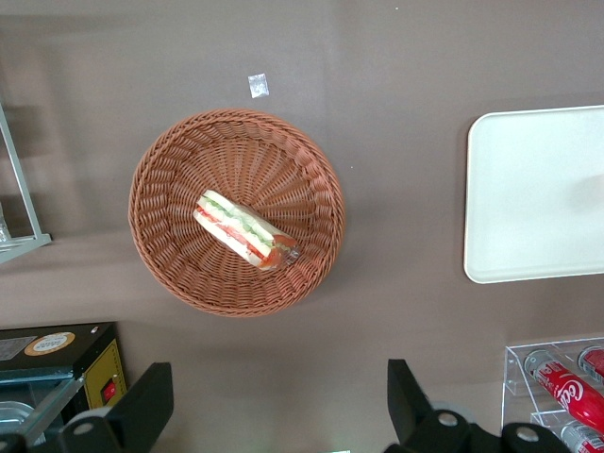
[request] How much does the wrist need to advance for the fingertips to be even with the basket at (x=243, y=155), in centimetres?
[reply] The basket at (x=243, y=155) is 38 centimetres ahead.
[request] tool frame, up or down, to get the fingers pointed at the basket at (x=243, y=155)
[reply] Move the gripper up.
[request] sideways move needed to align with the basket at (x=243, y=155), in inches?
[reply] That's 3 inches to the left.
